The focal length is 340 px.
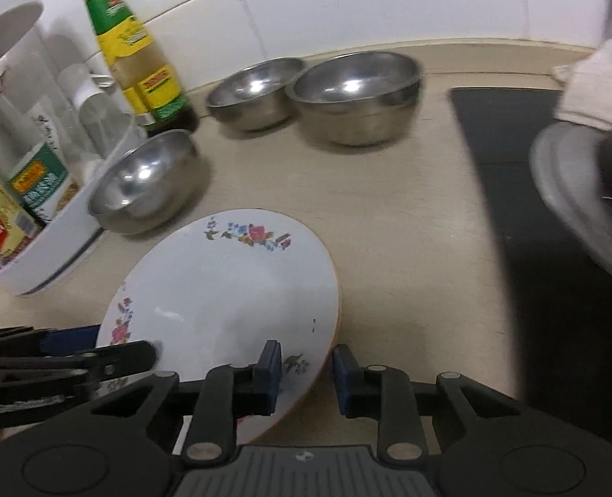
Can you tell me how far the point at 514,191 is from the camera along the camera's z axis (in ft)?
0.65

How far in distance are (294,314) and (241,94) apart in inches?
11.69

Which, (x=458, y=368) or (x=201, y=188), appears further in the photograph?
(x=201, y=188)

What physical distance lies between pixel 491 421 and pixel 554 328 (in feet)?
0.37

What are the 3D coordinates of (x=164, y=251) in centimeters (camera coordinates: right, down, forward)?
(-9.5, 0.1, 21.6)

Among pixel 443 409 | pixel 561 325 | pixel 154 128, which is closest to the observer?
pixel 443 409

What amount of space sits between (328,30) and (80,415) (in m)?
0.42

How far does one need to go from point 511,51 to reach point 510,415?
40.6cm

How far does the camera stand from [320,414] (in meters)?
0.15

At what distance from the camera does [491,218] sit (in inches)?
7.67

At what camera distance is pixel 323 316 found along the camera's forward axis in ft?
0.50

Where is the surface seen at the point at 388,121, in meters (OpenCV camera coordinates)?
(0.063, -0.097, 0.243)

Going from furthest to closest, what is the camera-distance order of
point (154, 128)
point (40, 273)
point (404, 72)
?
point (154, 128) > point (40, 273) > point (404, 72)

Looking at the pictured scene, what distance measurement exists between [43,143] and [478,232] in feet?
1.28

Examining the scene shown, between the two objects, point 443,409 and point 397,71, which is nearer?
point 443,409

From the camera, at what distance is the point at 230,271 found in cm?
20.1

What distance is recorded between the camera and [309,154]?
0.977 feet

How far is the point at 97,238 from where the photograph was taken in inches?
12.41

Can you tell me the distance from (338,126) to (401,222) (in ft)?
0.30

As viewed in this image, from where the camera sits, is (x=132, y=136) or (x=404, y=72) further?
(x=132, y=136)

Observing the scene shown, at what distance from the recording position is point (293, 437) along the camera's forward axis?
0.14 meters

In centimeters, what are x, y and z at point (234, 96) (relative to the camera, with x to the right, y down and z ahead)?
(-8.1, -17.6, 36.1)

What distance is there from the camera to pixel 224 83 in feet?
1.19
